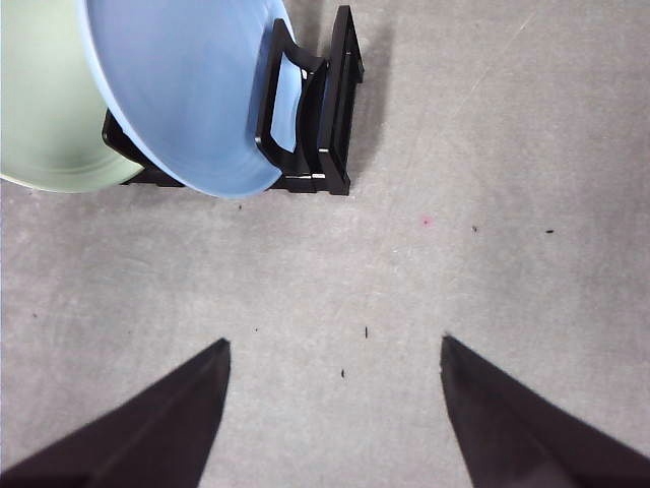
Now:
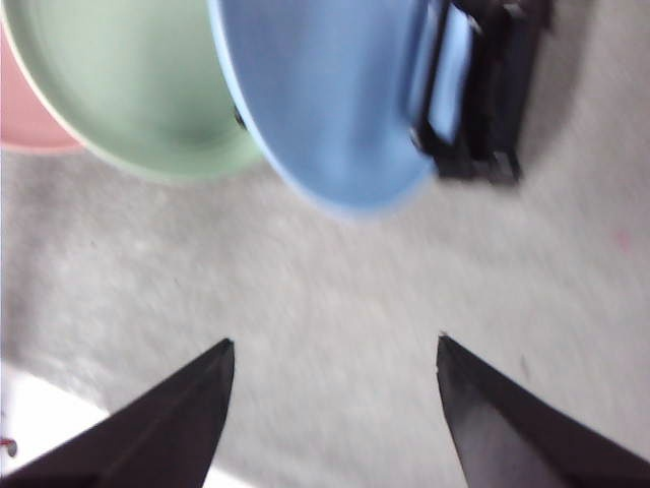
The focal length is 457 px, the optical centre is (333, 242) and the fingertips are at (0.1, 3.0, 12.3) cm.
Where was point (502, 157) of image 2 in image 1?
[330, 164]
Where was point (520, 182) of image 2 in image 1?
[350, 191]
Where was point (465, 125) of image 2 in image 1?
[303, 146]
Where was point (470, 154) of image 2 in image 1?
[309, 168]
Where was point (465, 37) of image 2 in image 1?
[299, 82]
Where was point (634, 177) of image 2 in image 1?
[430, 180]
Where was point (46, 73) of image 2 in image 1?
out of view
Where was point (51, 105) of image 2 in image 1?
out of view
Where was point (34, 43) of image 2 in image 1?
out of view
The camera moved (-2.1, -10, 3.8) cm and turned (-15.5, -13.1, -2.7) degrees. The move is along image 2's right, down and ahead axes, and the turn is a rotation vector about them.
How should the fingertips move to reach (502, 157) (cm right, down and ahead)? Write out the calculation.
Match in image 1: (330, 164)
Lens distortion: small
With the camera's turn undone = (330, 164) rotated by (15.5, 13.1, 2.7) degrees = (449, 25)
Disparity in y = 25 - 157 = -132 px
Pixels from centre = 25 - 242 = -217 px
Depth = (focal length * move down - pixels from centre * move ahead) / disparity = (457 * (-10) - (-217) * 3.8) / (-132) = (-4570 - (-824.6)) / (-132) = -3745.4 / (-132) = 28.4 cm
Right of the camera = (x - centre x) * depth / focal length = (502 - 333) * 28.4 / 457 = 10.5 cm
Down from the camera = (y - centre y) * depth / focal length = (157 - 242) * 28.4 / 457 = -5.3 cm
Offset = (right, down, depth) - fingertips = (10.5, -5.3, 28.4) - (0.1, 3.0, 12.3) = (10.4, -8.3, 16.1) cm
If I closed now, would that point be between the fingertips? no
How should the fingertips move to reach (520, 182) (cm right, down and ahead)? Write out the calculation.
Match in image 1: (350, 191)
Lens distortion: small
With the camera's turn undone = (350, 191) rotated by (15.5, 13.1, 2.7) degrees = (469, 57)
Disparity in y = 57 - 182 = -125 px
Pixels from centre = 57 - 242 = -185 px
Depth = (focal length * move down - pixels from centre * move ahead) / disparity = (457 * (-10) - (-185) * 3.8) / (-125) = (-4570 - (-703)) / (-125) = -3867 / (-125) = 30.9 cm
Right of the camera = (x - centre x) * depth / focal length = (520 - 333) * 30.9 / 457 = 12.6 cm
Down from the camera = (y - centre y) * depth / focal length = (182 - 242) * 30.9 / 457 = -4.1 cm
Offset = (right, down, depth) - fingertips = (12.6, -4.1, 30.9) - (0.1, 3.0, 12.3) = (12.5, -7.1, 18.6) cm
If I closed now, would that point be between the fingertips? no
